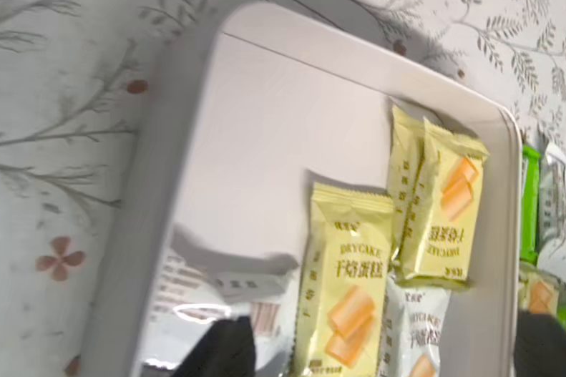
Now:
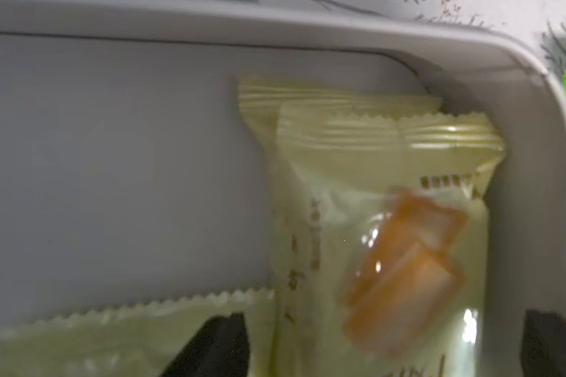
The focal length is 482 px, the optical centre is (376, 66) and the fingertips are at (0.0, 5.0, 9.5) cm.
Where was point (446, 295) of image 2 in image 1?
[470, 201]
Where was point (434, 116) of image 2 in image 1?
[466, 135]
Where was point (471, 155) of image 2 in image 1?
[480, 152]
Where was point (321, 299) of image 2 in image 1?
[434, 187]
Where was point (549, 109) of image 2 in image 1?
[511, 141]
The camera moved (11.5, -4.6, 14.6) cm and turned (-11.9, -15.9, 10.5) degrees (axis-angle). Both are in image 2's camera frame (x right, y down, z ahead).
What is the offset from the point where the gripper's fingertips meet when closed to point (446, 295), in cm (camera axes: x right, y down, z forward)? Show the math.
In image 1: (470, 201)
Lens distortion: small
With the camera's turn undone = (470, 201) rotated by (11.9, 15.9, -10.5) degrees = (631, 73)
Shift in y = 73 - 295 = -222 px
Pixels from centre = 73 - 66 = 7 px
Depth = (focal length × move down - pixels from centre × move ahead) / shift = (482 × (-4.6) - 7 × 14.6) / (-222) = (-2217.2 - 102.2) / (-222) = -2319.4 / (-222) = 10.4 cm
Right of the camera ≈ 1.5 cm
Down from the camera ≈ 4.7 cm
Offset = (right, down, depth) - fingertips = (1.5, 4.7, 10.4) - (0.0, 5.0, 9.5) = (1.5, -0.3, 0.9) cm
Is that point where the fingertips would close? maybe
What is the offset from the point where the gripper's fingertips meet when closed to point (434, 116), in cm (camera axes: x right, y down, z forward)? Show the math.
In image 1: (466, 135)
Lens distortion: small
With the camera's turn undone = (466, 135) rotated by (11.9, 15.9, -10.5) degrees = (618, 4)
Shift in x = 618 - 434 = 184 px
Pixels from centre = 618 - 376 = 242 px
Depth = (focal length × move right - pixels from centre × move ahead) / shift = (482 × 11.5 - 242 × 14.6) / 184 = (5543 - 3533.2) / 184 = 2009.8 / 184 = 10.9 cm
Right of the camera = (x - centre x) × depth / focal length = (434 - 376) × 10.9 / 482 = 1.3 cm
Down from the camera = (y - centre y) × depth / focal length = (116 - 66) × 10.9 / 482 = 1.1 cm
Offset = (right, down, depth) - fingertips = (1.3, 1.1, 10.9) - (0.0, 5.0, 9.5) = (1.3, -3.9, 1.4) cm
Is that point where the fingertips would close? no
